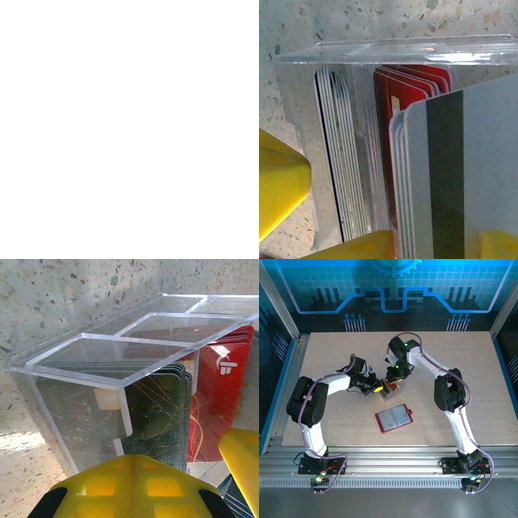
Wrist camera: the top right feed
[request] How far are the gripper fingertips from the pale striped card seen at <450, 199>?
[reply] 1.9 centimetres
